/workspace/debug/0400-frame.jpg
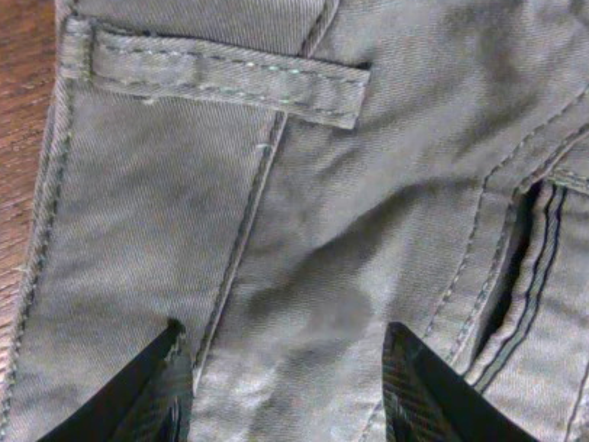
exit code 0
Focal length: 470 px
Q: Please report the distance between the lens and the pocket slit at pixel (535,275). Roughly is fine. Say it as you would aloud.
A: twelve centimetres
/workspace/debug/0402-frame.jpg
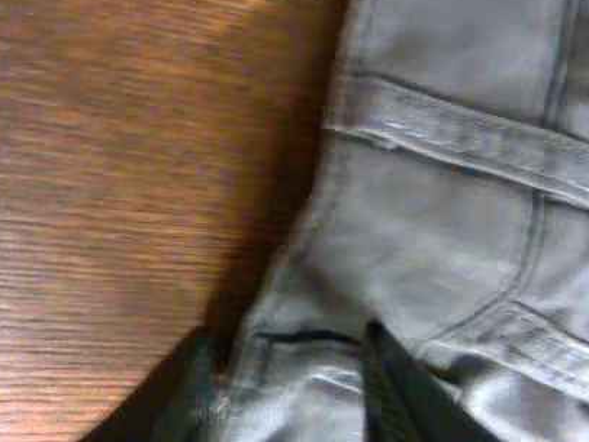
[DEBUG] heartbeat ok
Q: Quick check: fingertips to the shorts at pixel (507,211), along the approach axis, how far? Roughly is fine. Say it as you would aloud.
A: two centimetres
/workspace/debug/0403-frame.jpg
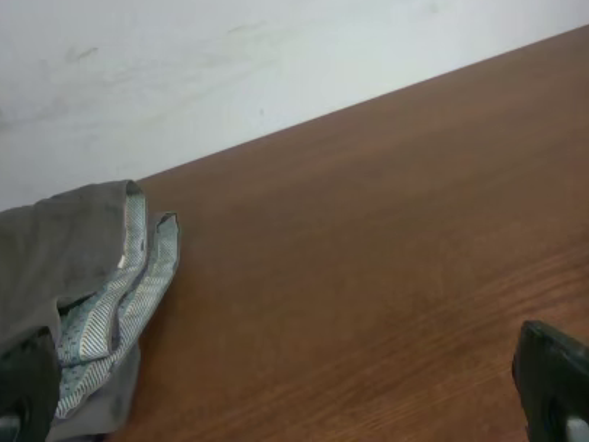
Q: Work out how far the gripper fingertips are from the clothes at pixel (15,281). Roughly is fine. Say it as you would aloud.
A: thirty-seven centimetres
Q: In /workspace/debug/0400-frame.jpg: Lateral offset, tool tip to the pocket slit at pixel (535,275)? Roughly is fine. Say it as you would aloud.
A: six centimetres to the right
